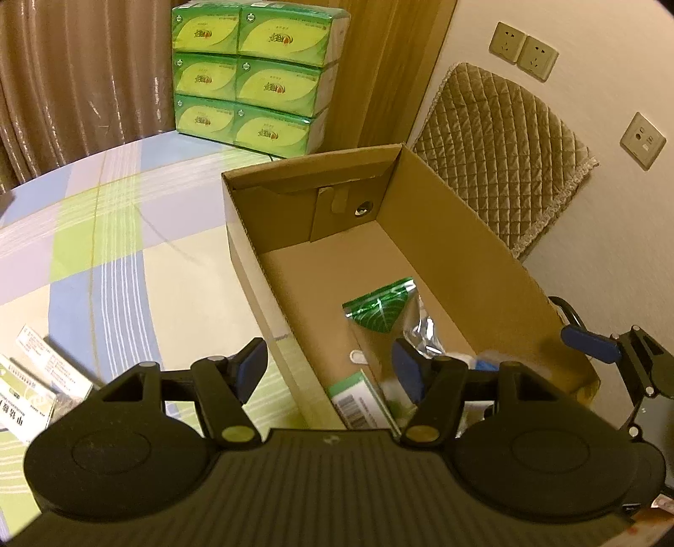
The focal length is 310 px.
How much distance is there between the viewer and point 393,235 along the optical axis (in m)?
0.409

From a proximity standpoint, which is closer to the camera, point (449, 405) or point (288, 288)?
point (449, 405)

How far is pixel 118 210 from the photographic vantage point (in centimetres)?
36.3

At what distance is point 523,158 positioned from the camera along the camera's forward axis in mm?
542

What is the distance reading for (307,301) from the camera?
0.337 m

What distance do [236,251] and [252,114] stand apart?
0.262 metres

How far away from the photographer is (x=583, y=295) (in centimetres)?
55.9

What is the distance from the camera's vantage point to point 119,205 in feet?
1.211

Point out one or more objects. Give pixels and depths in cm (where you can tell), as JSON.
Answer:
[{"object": "bench", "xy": [105, 235], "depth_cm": 33.5}, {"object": "box", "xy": [252, 269]}]

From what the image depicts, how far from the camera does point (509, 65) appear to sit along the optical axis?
20.44 inches

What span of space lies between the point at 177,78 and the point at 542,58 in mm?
717

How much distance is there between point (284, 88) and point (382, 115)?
449 mm

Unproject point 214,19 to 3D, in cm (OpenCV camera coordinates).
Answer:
(-16.5, -35.3, 31.8)

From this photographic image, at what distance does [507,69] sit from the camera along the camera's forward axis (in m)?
0.528

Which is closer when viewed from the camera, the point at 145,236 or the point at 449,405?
the point at 449,405

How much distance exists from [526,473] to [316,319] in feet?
0.948

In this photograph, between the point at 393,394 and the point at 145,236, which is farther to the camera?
the point at 145,236

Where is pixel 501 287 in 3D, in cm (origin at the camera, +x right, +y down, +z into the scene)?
(16.4, 1.8, 27.3)
